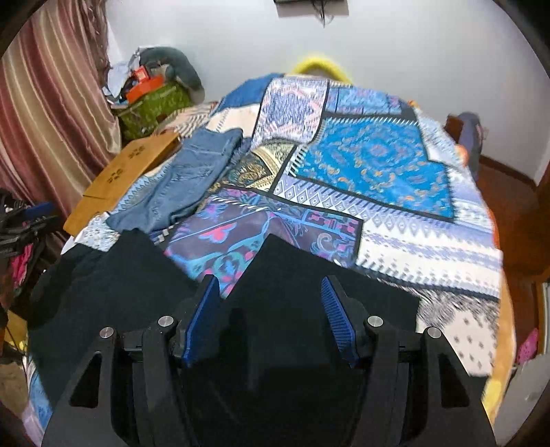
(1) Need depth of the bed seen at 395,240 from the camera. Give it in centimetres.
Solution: It's about 22.5 centimeters away.
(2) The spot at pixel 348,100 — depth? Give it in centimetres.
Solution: About 44.8 centimeters.
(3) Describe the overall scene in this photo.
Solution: A bed covered with a colourful patchwork-style spread stands against a pale wall, with dark clothing and a piece of denim lying on it. A striped curtain hangs at the left, with a pile of items beside the bed. Dark gripper fingers with blue tips reach in from the bottom of the view.
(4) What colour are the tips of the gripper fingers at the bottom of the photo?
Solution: Blue
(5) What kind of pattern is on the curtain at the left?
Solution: Vertical stripes
